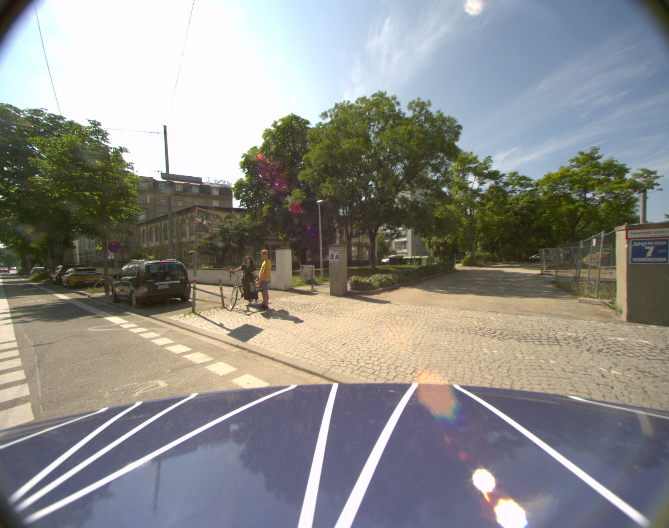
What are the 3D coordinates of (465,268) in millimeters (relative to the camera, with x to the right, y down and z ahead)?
(14494, 242, 26278)

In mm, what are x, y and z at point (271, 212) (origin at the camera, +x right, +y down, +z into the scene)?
(-6035, -5066, 21996)

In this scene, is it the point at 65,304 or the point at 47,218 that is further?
the point at 47,218

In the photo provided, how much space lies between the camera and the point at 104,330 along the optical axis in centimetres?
599

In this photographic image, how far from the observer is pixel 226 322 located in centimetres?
648

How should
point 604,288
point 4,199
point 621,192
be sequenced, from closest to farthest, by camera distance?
point 604,288
point 621,192
point 4,199

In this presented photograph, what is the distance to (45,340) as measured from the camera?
5.21 metres

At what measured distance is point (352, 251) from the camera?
36.6 meters

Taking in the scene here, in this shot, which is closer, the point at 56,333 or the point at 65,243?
the point at 56,333

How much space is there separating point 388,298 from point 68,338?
344 inches

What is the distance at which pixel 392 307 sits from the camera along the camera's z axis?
7464mm

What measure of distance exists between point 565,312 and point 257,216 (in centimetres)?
2421

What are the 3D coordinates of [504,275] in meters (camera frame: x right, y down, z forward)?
(12.99, 0.66, 18.12)

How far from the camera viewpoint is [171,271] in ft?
27.6

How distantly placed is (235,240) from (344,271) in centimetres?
1694

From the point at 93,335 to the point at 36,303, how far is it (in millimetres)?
9215

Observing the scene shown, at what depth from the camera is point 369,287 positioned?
9.24m

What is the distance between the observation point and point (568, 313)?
593 cm

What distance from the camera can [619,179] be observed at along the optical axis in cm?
2334

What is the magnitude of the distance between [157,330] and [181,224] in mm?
29318

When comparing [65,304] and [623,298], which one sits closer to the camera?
[623,298]

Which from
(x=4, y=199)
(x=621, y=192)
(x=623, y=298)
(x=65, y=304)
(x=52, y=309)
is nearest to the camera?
(x=623, y=298)

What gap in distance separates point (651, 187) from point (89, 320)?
124 feet
